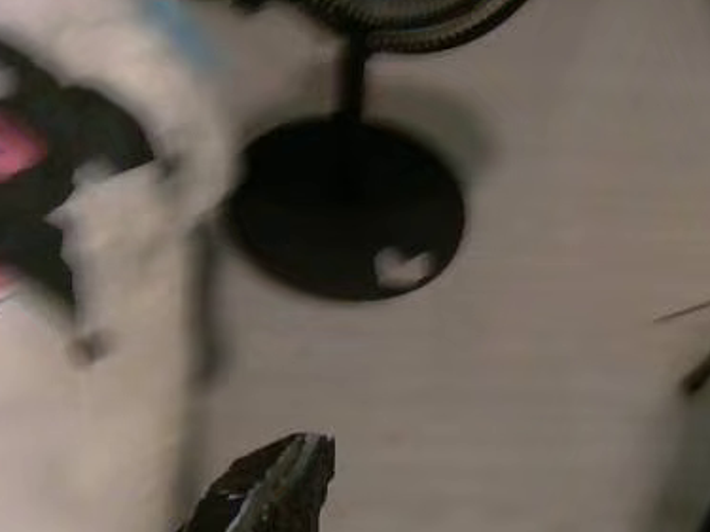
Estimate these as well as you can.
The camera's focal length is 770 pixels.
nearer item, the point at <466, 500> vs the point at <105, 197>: point at <105, 197>
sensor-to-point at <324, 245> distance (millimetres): 955
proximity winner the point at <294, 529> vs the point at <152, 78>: point at <294, 529>
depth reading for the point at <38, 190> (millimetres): 416
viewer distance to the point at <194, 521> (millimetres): 84
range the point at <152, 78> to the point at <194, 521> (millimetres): 480
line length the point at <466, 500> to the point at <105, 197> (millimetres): 529
